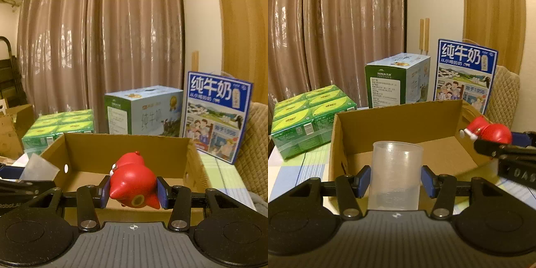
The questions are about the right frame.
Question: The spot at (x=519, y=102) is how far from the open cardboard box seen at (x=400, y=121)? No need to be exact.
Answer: I'd say 88 cm.

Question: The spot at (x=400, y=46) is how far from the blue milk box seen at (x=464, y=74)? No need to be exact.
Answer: I'd say 93 cm.

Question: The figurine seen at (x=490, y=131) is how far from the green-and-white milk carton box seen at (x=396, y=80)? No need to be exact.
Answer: I'd say 29 cm.

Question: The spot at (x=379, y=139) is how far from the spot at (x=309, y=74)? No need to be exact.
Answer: I'd say 114 cm.

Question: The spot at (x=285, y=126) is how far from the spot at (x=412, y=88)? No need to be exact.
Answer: I'd say 38 cm.

